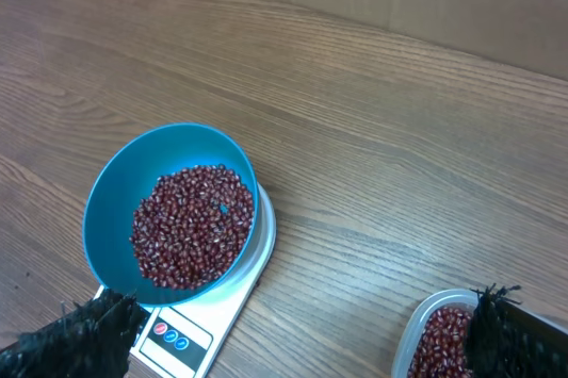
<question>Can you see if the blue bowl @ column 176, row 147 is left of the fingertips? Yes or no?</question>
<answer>yes</answer>
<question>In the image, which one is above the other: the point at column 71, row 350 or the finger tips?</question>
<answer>the finger tips</answer>
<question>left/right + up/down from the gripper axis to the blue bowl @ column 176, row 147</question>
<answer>13.6 cm to the left, then 4.1 cm down</answer>
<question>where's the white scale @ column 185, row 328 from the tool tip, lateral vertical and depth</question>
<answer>12.4 cm to the left, then 20.8 cm down, then 18.5 cm forward</answer>
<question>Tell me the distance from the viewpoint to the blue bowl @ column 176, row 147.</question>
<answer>approximately 35.5 cm</answer>
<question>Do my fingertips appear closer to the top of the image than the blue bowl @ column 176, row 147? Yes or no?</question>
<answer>no</answer>
